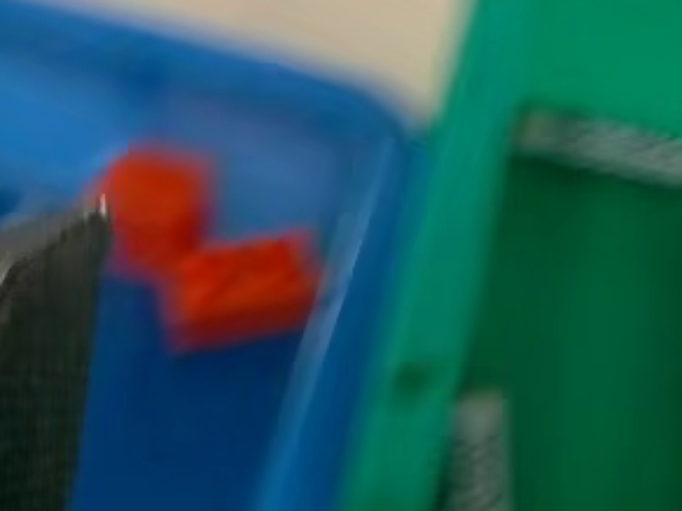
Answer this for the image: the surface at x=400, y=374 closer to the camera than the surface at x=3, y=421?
no

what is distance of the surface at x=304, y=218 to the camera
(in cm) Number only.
21.2

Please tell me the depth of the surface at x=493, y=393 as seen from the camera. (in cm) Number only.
20.1

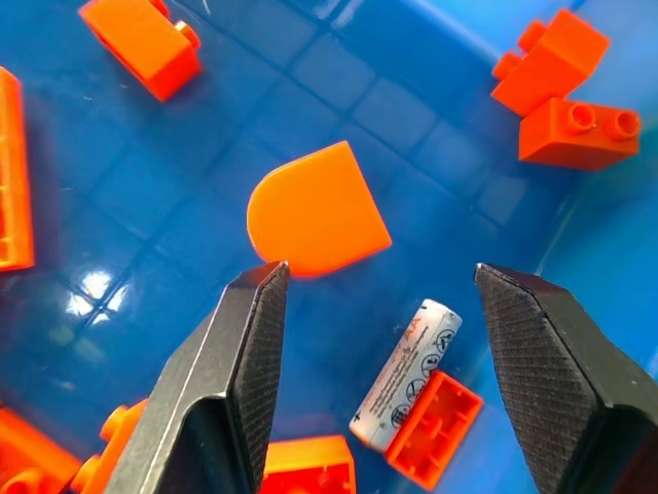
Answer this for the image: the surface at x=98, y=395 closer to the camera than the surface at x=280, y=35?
yes

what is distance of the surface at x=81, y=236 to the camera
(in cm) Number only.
13.6

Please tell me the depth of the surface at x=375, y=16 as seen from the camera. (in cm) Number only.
16.4

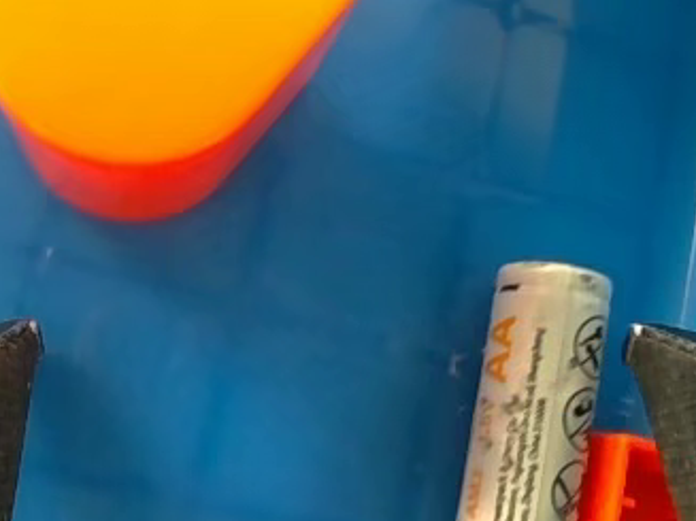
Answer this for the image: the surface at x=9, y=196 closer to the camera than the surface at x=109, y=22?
no

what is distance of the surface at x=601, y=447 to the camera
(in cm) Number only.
11.4

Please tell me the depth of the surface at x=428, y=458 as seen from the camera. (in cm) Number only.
12.2

